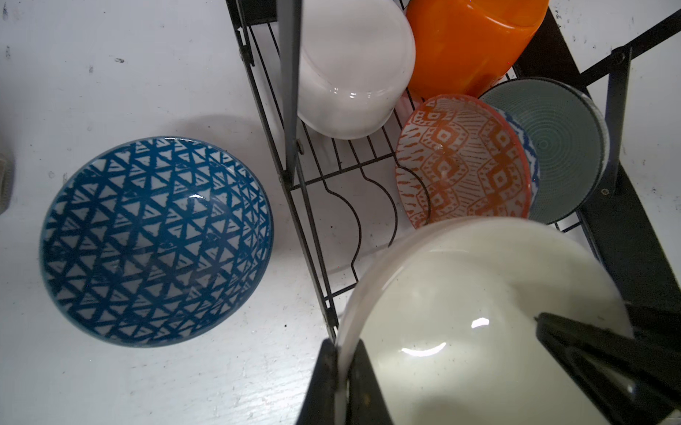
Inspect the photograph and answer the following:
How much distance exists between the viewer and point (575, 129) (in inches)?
6.89

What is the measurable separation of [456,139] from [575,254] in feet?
0.40

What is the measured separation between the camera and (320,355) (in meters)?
0.09

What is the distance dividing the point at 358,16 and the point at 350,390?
0.22 m

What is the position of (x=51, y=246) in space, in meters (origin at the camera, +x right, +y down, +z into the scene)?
(-0.153, 0.017, 0.131)

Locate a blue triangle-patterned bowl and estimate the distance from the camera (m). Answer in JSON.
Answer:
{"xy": [154, 242], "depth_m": 0.183}

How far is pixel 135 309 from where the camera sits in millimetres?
154

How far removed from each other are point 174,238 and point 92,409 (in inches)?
5.18

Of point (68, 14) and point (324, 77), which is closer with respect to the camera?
point (324, 77)

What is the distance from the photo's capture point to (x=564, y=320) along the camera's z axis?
103mm

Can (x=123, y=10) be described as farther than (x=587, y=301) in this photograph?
Yes

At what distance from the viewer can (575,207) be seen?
0.18m

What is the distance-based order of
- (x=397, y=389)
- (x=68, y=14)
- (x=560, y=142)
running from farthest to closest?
(x=68, y=14)
(x=560, y=142)
(x=397, y=389)

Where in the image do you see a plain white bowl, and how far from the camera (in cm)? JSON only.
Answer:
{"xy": [466, 317], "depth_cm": 12.8}

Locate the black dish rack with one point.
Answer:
(333, 185)

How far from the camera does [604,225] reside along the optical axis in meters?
0.23

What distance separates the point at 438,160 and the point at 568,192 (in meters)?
0.09

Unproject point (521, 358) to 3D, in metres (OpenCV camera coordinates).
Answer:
(0.088, 0.067, 0.122)

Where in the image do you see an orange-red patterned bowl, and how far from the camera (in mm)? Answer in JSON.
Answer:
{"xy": [462, 158], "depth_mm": 196}

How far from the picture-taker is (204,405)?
0.648ft

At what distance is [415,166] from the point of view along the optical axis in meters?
0.23
